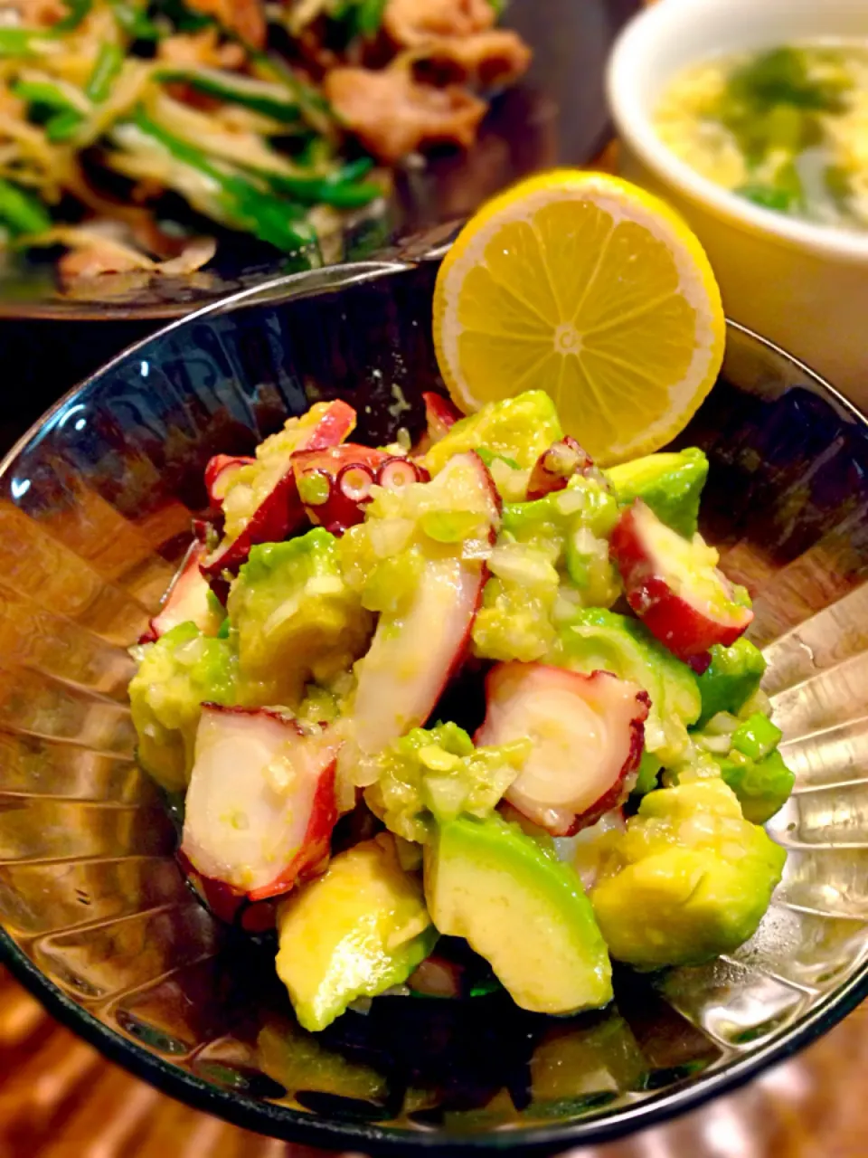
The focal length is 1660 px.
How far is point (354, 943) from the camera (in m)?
0.259
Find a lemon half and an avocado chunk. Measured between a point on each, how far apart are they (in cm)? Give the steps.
Lemon half: pixel (582, 310), depth ≈ 31.7 cm
Avocado chunk: pixel (517, 915), depth ≈ 25.7 cm
Offset in the image plane ≈ 10.4 cm
Depth offset = 31.7 - 25.7 = 6.0 cm
Total distance = √(offset in the image plane² + depth offset²) = √(10.4² + 6.0²) = 12.0 cm
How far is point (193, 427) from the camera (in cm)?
33.5
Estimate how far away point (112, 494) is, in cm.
32.3
